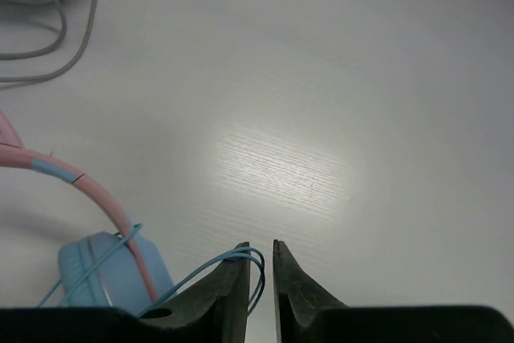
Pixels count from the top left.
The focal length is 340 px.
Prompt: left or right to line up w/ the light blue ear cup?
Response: left

